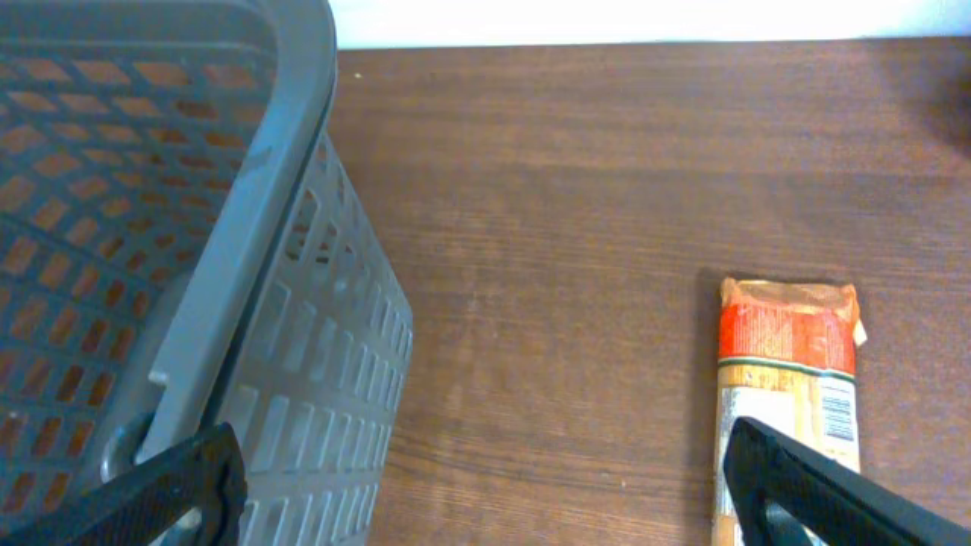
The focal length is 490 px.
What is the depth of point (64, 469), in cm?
36.1
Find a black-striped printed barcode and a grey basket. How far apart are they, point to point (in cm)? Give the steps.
Black-striped printed barcode: pixel (838, 399), depth ≈ 31.5 cm
Grey basket: pixel (204, 304), depth ≈ 12.1 cm
Gap in the image plane ≈ 30.6 cm
Depth gap = 31.5 - 12.1 = 19.4 cm
Straight-line distance = √(gap in the image plane² + depth gap²) = √(30.6² + 19.4²) = 36.2 cm
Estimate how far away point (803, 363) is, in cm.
32.3
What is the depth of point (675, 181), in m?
0.429
